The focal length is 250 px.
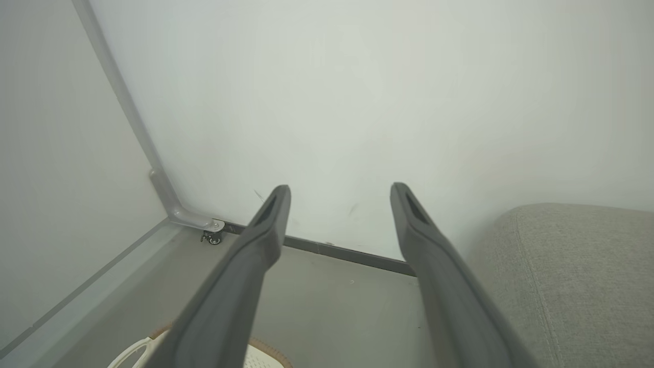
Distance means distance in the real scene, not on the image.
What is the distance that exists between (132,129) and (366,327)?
0.762 metres

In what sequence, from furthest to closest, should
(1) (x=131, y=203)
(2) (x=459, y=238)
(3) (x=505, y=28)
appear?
(1) (x=131, y=203) → (2) (x=459, y=238) → (3) (x=505, y=28)

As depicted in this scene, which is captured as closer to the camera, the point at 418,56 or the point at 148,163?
the point at 418,56

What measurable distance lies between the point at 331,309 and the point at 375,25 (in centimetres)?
57.2

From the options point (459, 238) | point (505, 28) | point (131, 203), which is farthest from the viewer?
point (131, 203)

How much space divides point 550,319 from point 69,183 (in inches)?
34.17

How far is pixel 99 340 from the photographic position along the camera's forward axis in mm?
552

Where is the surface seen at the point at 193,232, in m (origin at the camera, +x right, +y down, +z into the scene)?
(-0.450, 0.170, 0.845)

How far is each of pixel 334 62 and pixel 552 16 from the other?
0.297 meters

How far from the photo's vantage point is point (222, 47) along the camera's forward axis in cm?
48.6

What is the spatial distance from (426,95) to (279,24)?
27.3 cm

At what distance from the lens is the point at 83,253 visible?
592 millimetres

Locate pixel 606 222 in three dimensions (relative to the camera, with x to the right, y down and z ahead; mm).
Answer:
(346, 50, 300)

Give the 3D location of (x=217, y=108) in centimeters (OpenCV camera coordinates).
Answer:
(-25.0, -16.7, 57.2)

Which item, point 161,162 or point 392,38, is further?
point 161,162

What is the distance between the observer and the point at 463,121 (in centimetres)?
40.8

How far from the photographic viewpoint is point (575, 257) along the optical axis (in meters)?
0.270

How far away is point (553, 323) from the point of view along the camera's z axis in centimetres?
22.9

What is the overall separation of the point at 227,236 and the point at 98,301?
1.167ft

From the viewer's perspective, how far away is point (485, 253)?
1.246ft

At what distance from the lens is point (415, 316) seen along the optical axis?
1.810 feet

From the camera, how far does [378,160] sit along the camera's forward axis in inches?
19.78

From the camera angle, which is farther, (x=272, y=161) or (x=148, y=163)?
(x=148, y=163)
